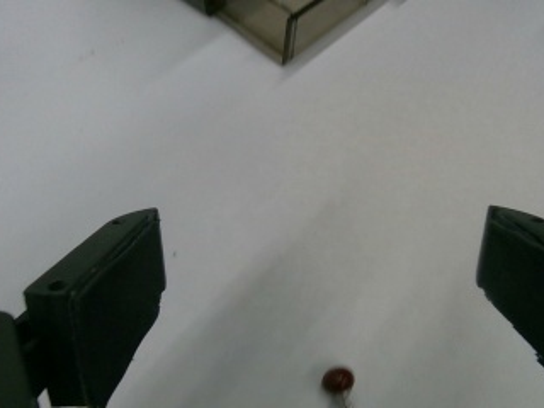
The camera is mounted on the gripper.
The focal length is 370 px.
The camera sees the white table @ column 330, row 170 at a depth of 17.5 cm.
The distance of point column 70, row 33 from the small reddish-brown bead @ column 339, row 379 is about 22.9 cm.
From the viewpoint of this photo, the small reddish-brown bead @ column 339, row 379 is 13.1 cm away.
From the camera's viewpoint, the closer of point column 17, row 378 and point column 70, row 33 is point column 17, row 378.
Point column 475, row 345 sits 13.9 cm from the camera.
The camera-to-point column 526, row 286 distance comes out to 7.7 cm.
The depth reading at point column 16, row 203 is 16.3 cm.
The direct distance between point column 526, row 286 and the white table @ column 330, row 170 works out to 10.7 cm.
